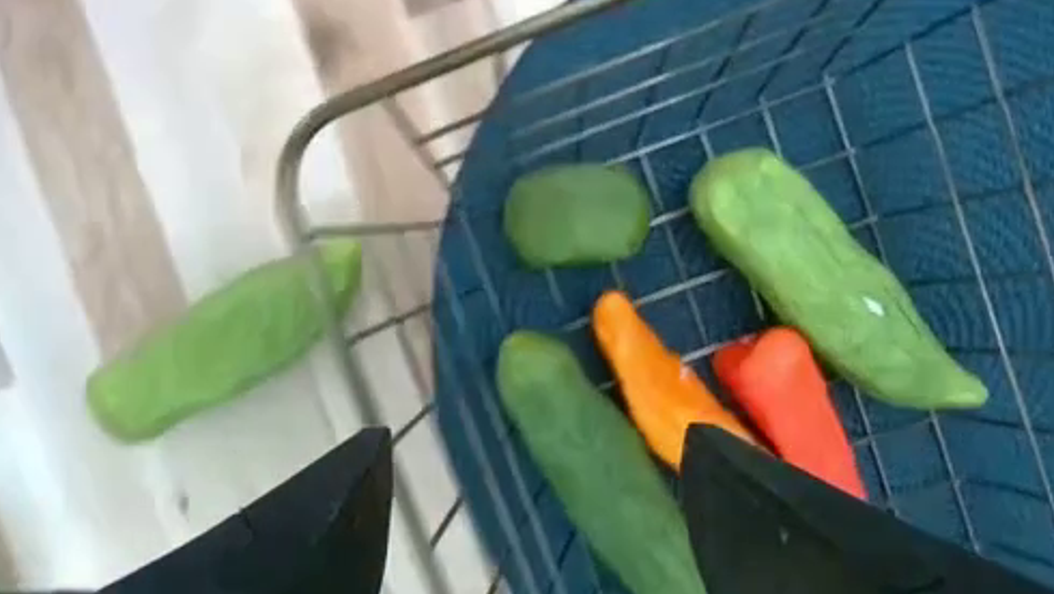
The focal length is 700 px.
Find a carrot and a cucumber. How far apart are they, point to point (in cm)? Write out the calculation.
Carrot: at (667, 397), depth: about 26.7 cm
Cucumber: at (581, 440), depth: about 25.6 cm
Offset across the image: about 3.8 cm
Depth offset = 26.7 - 25.6 = 1.1 cm
Straight-line distance = sqrt(offset across the image^2 + depth offset^2) = sqrt(3.8^2 + 1.1^2) = 4.0 cm
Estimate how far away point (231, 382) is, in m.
0.27
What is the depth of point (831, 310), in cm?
24.9
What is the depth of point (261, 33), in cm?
29.2
